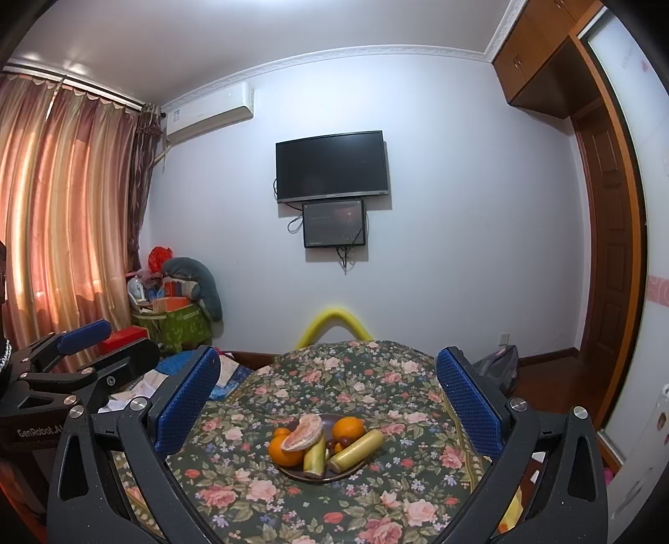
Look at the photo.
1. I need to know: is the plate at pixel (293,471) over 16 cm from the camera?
Yes.
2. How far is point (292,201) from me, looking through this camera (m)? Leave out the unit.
1.613
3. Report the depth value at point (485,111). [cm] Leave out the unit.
132.9
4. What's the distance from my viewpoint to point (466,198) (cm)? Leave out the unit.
146.7
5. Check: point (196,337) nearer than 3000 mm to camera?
Yes.
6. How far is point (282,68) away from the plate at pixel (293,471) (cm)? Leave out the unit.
235.4
